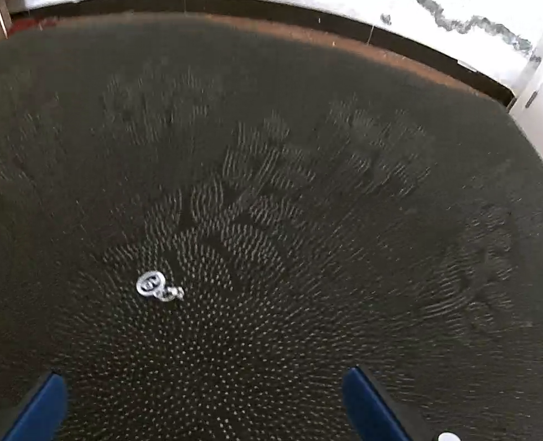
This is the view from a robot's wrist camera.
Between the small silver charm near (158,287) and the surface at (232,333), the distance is 1.5 inches.
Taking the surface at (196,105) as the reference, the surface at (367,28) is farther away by 41.0 inches.
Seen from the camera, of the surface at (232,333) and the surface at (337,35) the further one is the surface at (337,35).
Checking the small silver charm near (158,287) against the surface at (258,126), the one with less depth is the small silver charm near (158,287).
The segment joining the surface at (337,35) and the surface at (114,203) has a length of 57.0 inches.
